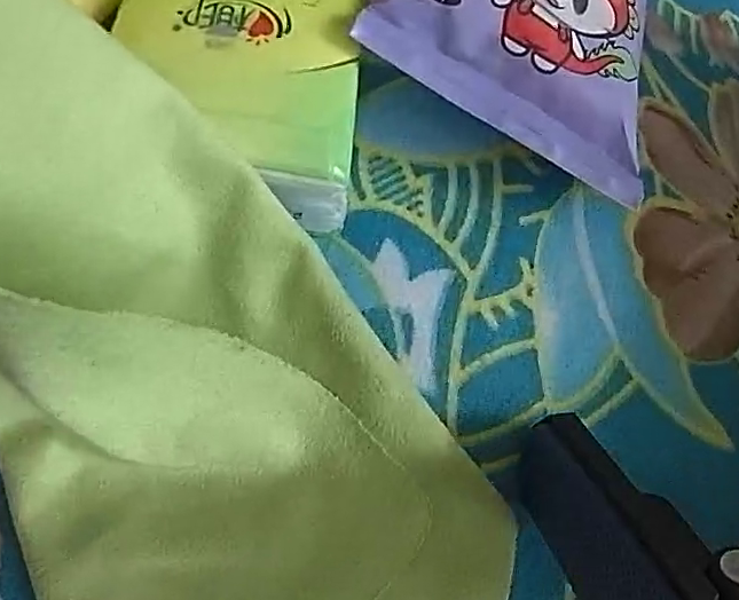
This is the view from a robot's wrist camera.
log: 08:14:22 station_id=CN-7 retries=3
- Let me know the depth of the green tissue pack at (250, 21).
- 11.6 centimetres
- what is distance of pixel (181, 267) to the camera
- 10.4 centimetres
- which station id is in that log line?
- CN-7
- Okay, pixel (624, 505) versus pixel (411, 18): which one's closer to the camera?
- Pixel (624, 505)
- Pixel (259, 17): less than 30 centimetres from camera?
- Yes
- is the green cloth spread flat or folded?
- It's partly folded over itself.
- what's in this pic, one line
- A wrist-camera view of a light green cloth, a yellow-green plastic pack and a purple cartoon packet on a teal floral fabric.
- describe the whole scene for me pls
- A light green cloth covers much of the left side, lying on a teal fabric printed with flowers and leaves. Behind it are a yellow-green plastic pack and a purple packet with a red and white cartoon character. A dark gripper-like part pokes in at the bottom right.
